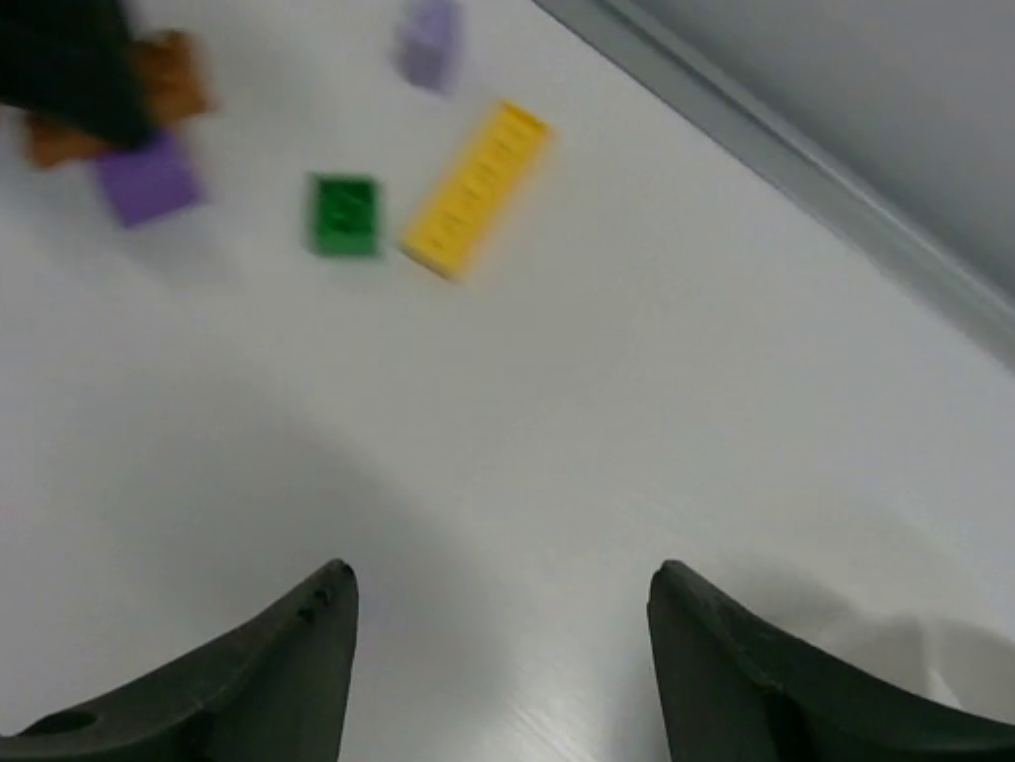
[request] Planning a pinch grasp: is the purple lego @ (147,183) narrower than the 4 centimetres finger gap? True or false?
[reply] True
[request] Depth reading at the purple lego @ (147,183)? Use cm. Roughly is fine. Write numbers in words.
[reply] Twenty-five centimetres
